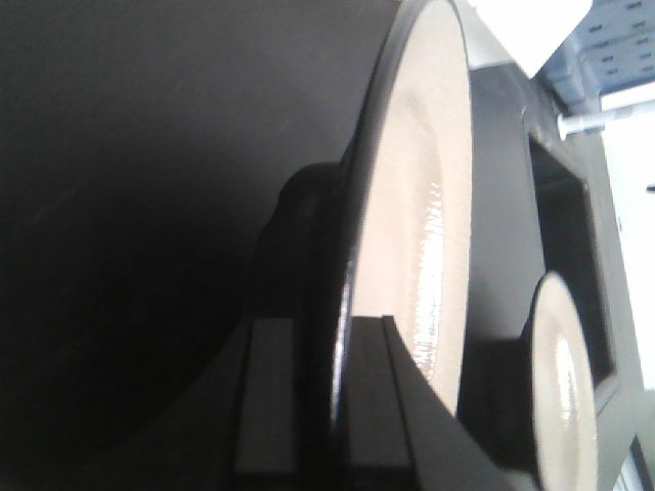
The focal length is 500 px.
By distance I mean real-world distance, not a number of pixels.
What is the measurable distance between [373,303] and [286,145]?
0.12 meters

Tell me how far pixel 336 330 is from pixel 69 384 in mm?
116

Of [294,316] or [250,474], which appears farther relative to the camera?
[294,316]

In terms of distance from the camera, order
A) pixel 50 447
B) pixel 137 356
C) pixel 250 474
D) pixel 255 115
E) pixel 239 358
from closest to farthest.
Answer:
pixel 250 474
pixel 239 358
pixel 50 447
pixel 137 356
pixel 255 115

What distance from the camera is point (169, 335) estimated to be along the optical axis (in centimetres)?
19.7

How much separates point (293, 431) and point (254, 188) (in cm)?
18.7

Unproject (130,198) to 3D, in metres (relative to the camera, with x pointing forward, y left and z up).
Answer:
(0.197, 0.071, 0.010)

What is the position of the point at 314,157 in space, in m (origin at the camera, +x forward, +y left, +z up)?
(0.297, 0.000, 0.040)

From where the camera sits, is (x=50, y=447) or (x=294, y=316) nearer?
(x=294, y=316)

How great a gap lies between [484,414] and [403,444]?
0.38m

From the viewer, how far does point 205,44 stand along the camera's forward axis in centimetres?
24.5

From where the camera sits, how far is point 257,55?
0.903 ft

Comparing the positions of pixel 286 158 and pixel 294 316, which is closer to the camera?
pixel 294 316

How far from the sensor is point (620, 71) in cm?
89.4

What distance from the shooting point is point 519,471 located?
369 millimetres

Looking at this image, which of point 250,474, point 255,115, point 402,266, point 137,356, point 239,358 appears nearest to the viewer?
point 250,474

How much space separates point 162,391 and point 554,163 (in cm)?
81.9

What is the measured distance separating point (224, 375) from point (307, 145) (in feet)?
0.72

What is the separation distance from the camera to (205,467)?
0.07 meters

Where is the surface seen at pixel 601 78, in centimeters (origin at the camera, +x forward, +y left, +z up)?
(91.3, -51.1, 26.1)

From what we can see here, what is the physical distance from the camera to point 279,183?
269mm

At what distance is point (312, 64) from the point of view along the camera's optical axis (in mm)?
310

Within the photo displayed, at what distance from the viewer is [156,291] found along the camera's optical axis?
19.8 cm
